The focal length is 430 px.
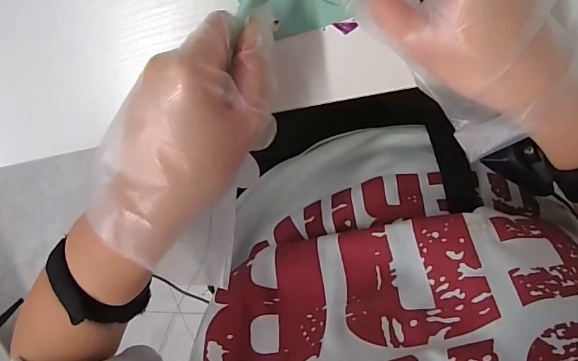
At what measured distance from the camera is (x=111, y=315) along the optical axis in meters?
0.26

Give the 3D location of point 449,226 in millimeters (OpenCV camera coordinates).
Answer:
(91, 28, 236)

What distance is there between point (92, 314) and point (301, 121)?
0.817 feet

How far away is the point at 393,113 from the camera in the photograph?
1.152ft

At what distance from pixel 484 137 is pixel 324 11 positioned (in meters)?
0.12

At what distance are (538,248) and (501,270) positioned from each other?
0.03 meters

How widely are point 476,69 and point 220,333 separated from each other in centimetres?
20.4

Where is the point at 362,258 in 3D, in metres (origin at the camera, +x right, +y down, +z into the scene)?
(0.044, 0.049, 0.264)

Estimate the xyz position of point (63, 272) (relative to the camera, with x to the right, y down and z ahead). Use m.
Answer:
(-0.147, 0.063, 0.249)

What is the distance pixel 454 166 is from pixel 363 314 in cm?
14.1

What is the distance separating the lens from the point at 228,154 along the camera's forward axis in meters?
0.22

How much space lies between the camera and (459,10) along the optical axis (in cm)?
17.5

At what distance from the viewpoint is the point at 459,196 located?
0.29m

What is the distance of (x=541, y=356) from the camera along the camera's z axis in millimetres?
153

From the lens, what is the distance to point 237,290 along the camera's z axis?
0.28 m

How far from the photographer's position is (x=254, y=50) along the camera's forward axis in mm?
221

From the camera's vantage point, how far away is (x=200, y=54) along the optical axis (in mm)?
205
